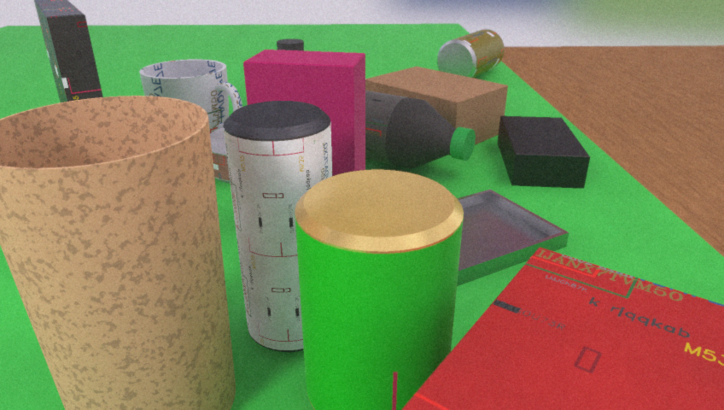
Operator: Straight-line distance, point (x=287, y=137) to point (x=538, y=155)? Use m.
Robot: 0.314 meters
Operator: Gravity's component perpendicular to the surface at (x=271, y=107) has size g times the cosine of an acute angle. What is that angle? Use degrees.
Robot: 0 degrees
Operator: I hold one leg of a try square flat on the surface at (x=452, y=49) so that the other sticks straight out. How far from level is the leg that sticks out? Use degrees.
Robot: 0 degrees
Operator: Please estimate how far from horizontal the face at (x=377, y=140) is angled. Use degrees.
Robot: 89 degrees
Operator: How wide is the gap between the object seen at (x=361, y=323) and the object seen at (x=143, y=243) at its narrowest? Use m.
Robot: 0.034 meters
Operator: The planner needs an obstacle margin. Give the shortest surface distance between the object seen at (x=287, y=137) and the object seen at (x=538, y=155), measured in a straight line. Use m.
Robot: 0.246 meters
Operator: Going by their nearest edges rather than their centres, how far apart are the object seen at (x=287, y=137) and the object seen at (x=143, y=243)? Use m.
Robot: 0.016 meters
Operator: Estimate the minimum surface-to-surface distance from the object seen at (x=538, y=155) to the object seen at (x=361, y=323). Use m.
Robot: 0.246 meters
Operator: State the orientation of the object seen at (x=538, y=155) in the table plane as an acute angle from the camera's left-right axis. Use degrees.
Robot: 84 degrees
